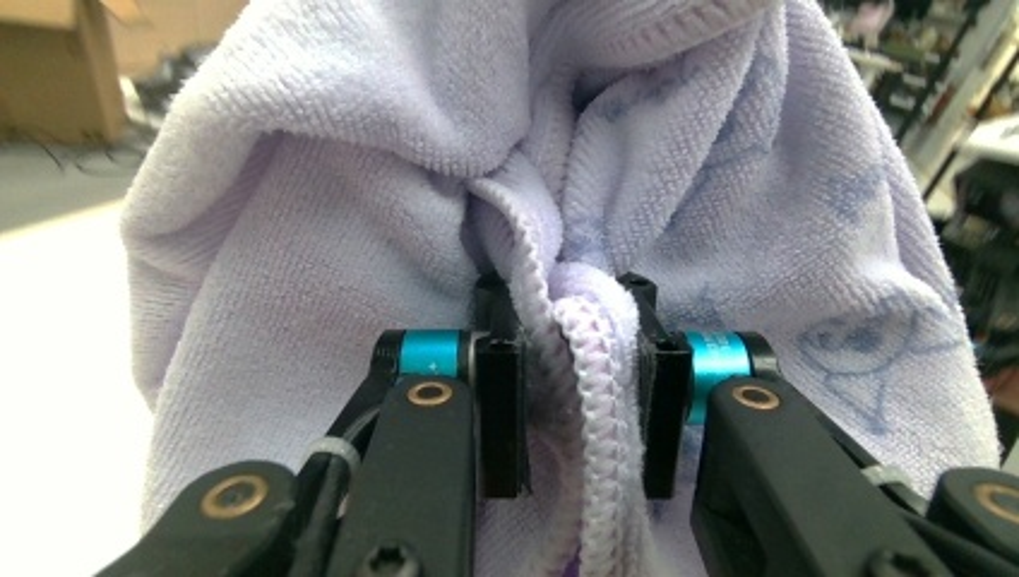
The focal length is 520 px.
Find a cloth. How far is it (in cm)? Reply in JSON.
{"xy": [409, 145], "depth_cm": 8.8}
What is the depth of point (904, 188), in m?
0.11
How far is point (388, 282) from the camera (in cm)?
9.6
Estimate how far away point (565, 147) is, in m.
0.11
